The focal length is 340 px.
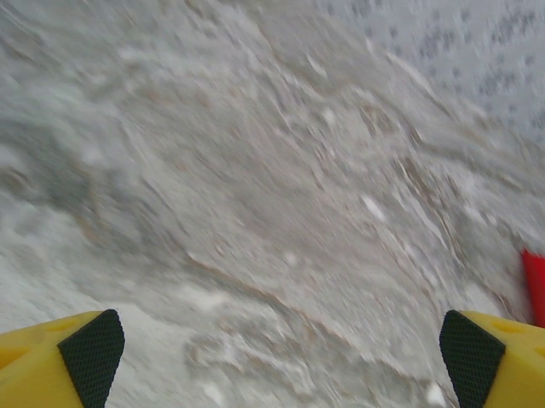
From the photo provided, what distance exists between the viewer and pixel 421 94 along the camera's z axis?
1.500 feet

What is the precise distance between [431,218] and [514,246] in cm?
13.8

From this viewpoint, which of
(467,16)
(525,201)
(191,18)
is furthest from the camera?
(525,201)

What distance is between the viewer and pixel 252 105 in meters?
0.333

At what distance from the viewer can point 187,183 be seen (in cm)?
27.7

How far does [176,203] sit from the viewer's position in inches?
10.48

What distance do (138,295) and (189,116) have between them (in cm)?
15.9

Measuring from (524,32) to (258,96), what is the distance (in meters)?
0.359

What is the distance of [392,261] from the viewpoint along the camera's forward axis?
13.04 inches

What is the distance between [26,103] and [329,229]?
267 millimetres

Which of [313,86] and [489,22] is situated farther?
[489,22]

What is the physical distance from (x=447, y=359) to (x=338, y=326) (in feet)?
0.661

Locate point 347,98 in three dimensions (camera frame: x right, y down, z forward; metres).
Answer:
(0.084, -0.126, 0.394)

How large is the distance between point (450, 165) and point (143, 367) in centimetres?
40.6

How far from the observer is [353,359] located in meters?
0.277

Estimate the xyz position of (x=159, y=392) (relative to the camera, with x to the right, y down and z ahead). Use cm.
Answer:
(-7.6, 12.3, 21.6)

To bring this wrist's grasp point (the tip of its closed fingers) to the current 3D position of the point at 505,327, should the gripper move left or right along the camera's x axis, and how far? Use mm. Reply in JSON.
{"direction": "right", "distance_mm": 52}

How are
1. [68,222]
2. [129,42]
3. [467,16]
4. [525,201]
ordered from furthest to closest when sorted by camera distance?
[525,201]
[467,16]
[129,42]
[68,222]

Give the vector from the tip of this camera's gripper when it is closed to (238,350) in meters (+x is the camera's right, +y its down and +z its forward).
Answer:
(-0.030, 0.072, 0.151)

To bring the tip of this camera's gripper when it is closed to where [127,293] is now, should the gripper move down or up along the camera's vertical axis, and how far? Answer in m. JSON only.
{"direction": "down", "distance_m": 0.027}

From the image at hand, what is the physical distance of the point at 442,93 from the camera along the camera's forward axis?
481 millimetres

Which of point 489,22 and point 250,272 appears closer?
point 250,272

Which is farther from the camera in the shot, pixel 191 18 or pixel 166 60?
pixel 191 18

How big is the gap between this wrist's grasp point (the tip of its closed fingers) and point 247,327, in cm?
17.2

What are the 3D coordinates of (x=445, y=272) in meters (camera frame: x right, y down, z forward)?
(0.181, 0.073, 0.355)

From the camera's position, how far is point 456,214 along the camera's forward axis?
1.295 feet

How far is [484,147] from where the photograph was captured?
473mm
